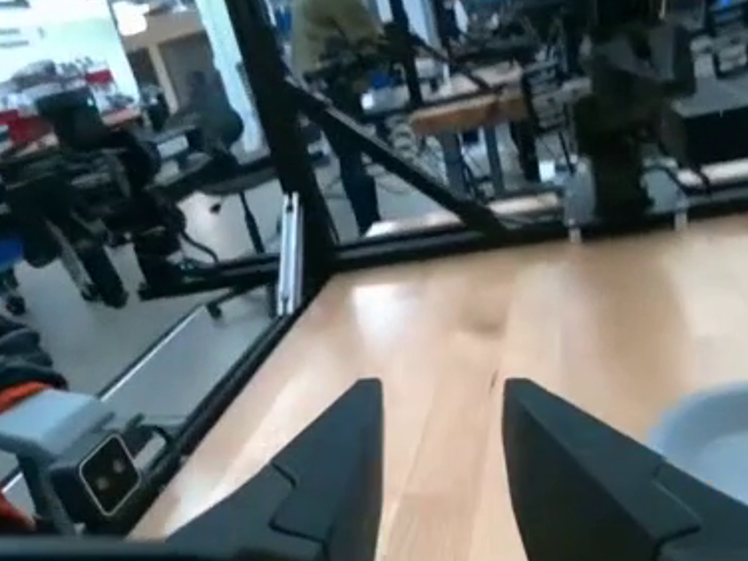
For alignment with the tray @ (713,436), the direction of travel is right.
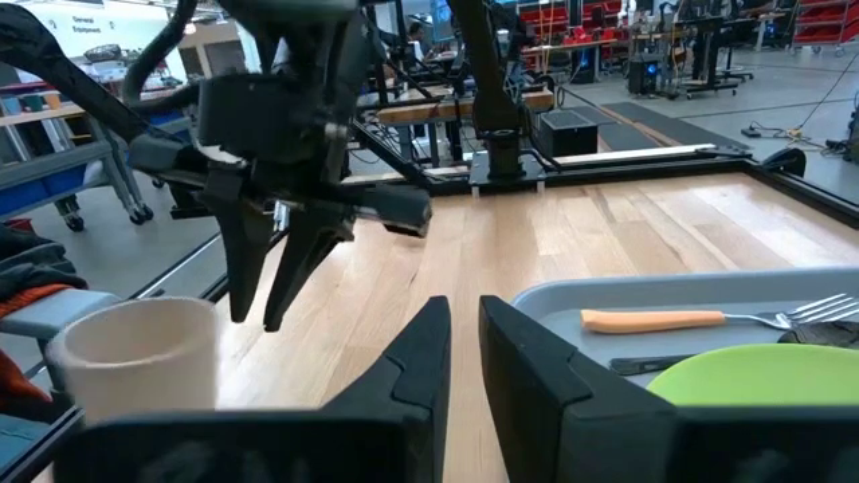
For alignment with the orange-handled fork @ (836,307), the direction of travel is right.
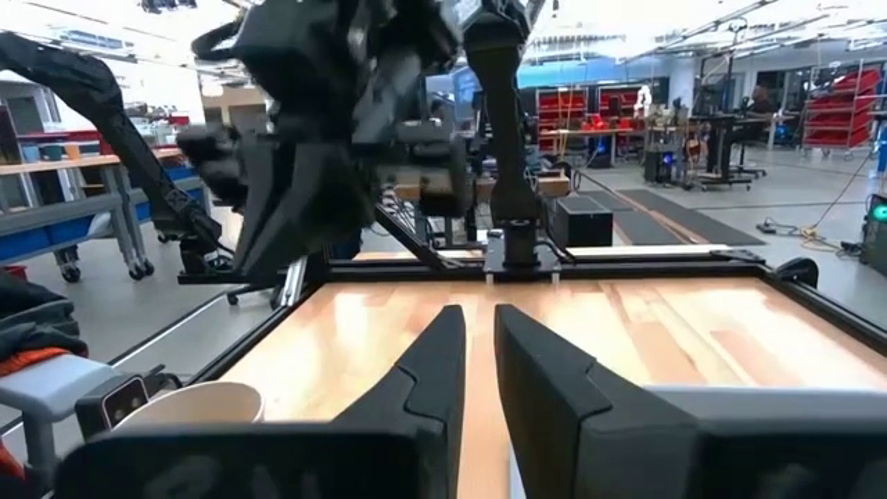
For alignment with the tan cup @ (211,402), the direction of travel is left.
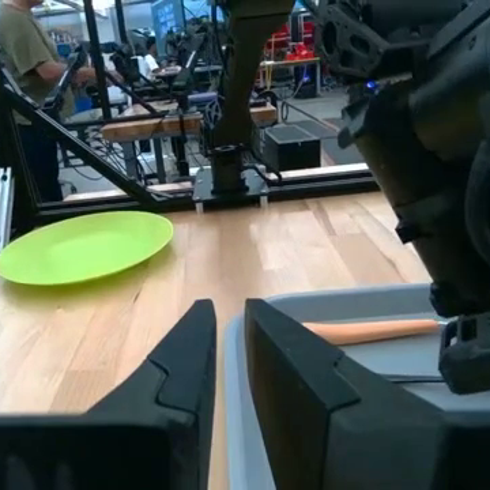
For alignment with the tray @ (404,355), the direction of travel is right.
